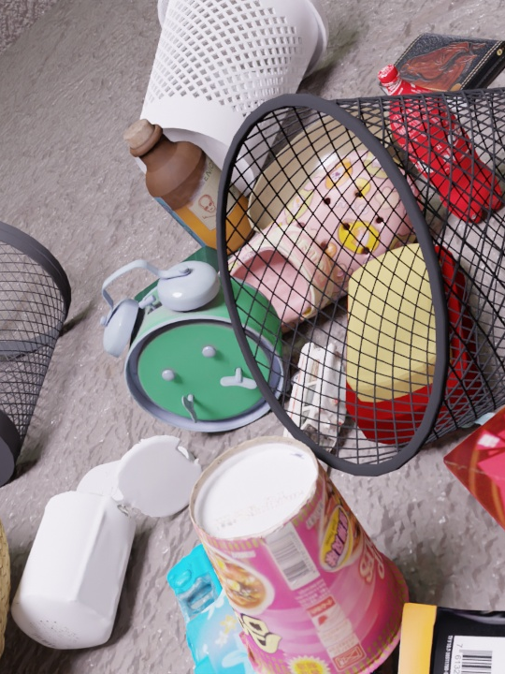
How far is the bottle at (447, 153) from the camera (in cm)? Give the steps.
Edges: (381, 69), (489, 212)
Actual size ≈ 12.9 cm
Apparent size = √((489 - 381)² + (212 - 69)²) = 179 px
Focal length ≈ 860 px
Depth = focal length · actual size / apparent size = 860 · 12.9 / 179 = 62.0 cm
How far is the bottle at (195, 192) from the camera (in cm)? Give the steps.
Edges: (132, 123), (243, 244)
Actual size ≈ 16.2 cm
Apparent size = √((243 - 132)² + (244 - 123)²) = 164 px
Depth = focal length · actual size / apparent size = 860 · 16.2 / 164 = 85.0 cm
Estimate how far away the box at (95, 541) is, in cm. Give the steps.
Edges: (164, 435), (41, 644)
Actual size ≈ 18.4 cm
Apparent size = √((164 - 41)² + (644 - 435)²) = 243 px
Depth = focal length · actual size / apparent size = 860 · 18.4 / 243 = 65.1 cm
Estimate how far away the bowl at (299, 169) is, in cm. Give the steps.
Edges: (247, 210), (378, 109)
Actual size ≈ 14.8 cm
Apparent size = √((378 - 247)² + (210 - 109)²) = 165 px
Depth = focal length · actual size / apparent size = 860 · 14.8 / 165 = 77.1 cm
